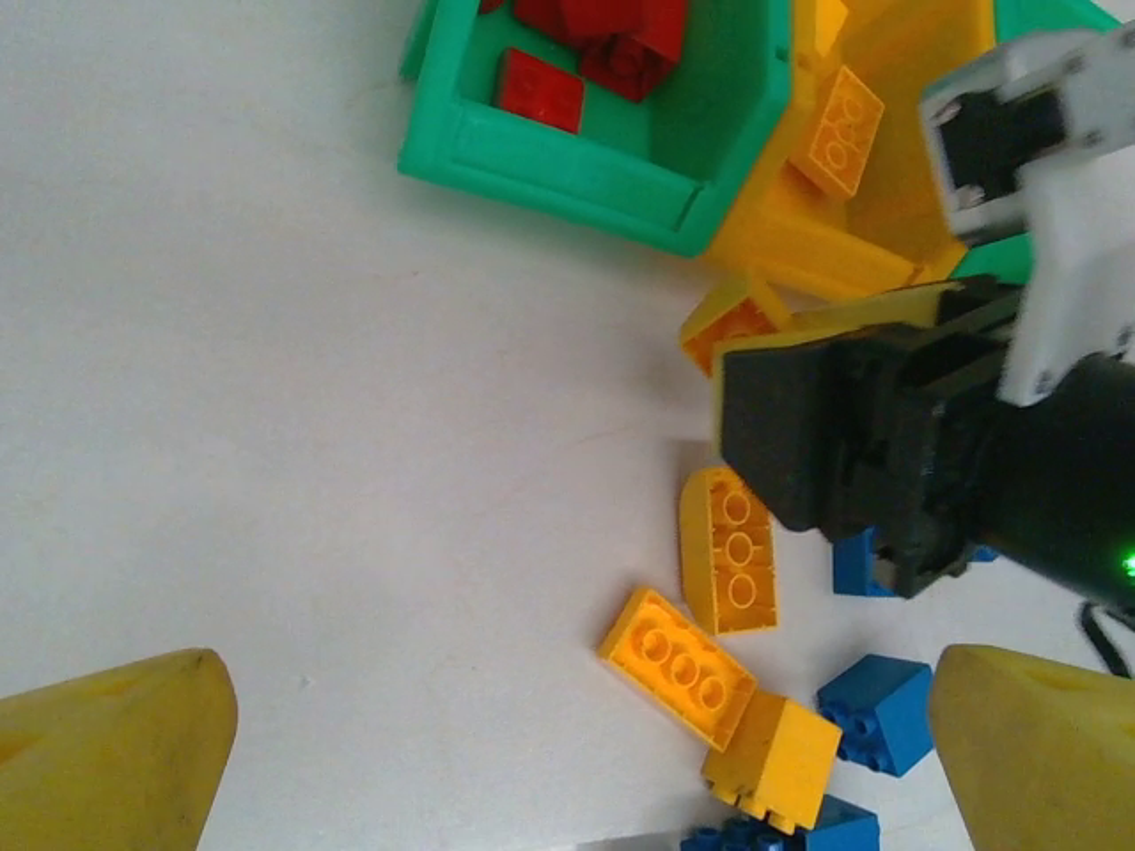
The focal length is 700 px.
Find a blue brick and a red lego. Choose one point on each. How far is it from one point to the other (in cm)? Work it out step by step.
Blue brick: at (876, 701), depth: about 28.5 cm
Red lego: at (541, 93), depth: about 26.3 cm
Difference across the image: about 27.6 cm
Depth difference = 28.5 - 26.3 = 2.2 cm
Distance = sqrt(difference across the image^2 + depth difference^2) = sqrt(27.6^2 + 2.2^2) = 27.7 cm
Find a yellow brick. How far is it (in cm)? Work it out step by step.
Pixel: (651, 646)
Edges: (655, 699), (705, 637)
Size in pixels = sqrt((705 - 655)^2 + (699 - 637)^2) = 80 px
Actual size: about 3.1 cm
Depth = focal length * actual size / size in pixels = 700 * 3.1 / 80 = 27.1 cm
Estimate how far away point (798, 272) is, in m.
0.29
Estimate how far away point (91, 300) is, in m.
0.20
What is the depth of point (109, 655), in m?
0.19
